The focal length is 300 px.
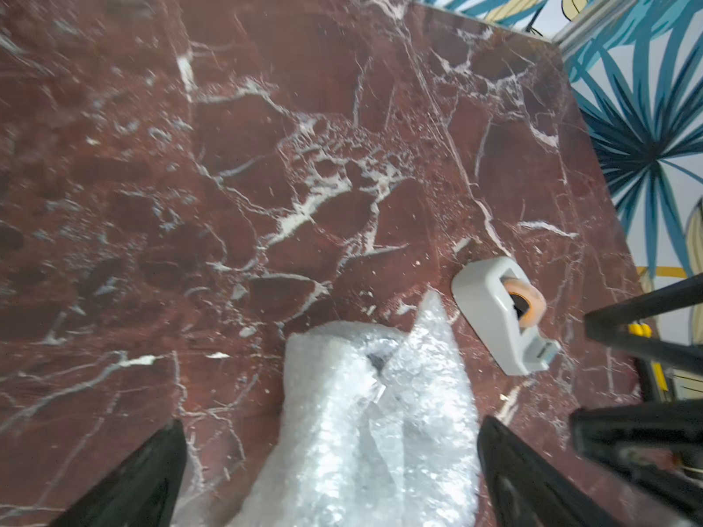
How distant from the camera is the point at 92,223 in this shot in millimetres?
208

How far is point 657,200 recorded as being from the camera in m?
0.541

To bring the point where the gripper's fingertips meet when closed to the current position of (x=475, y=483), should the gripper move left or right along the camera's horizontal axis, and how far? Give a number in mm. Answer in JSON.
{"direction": "right", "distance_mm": 79}

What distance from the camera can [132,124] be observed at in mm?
235

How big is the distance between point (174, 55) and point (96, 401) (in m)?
0.280

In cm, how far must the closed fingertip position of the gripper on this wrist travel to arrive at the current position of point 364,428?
9.0

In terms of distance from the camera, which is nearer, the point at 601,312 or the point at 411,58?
the point at 601,312

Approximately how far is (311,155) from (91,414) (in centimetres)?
26.7

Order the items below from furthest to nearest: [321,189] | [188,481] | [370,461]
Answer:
1. [321,189]
2. [188,481]
3. [370,461]

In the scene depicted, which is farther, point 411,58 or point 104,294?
point 411,58

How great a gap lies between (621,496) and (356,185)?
1.548 ft

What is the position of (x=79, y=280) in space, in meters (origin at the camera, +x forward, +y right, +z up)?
(0.197, -0.195, -0.011)

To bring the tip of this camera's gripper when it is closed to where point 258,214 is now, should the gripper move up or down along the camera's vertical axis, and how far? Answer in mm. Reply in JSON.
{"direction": "up", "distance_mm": 92}

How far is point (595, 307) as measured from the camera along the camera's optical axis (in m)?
0.448

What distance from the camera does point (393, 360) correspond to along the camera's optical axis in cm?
19.5

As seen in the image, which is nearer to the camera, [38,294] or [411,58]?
[38,294]

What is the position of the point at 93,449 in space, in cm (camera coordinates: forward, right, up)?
(18.2, -17.0, -11.5)

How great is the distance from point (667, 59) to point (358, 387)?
0.714 meters

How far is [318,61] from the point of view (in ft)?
1.098

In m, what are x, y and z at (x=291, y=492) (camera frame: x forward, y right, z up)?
(0.147, -0.031, -0.108)

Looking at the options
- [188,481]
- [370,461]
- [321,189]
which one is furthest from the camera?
[321,189]

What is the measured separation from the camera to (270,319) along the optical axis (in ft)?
0.817

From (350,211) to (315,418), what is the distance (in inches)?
7.84

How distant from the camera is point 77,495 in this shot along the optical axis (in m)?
0.174

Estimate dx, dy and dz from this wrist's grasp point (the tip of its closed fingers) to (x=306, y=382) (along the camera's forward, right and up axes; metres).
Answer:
(0.081, -0.021, -0.017)

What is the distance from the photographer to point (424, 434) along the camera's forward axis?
18.8 centimetres

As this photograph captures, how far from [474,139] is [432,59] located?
0.398 ft
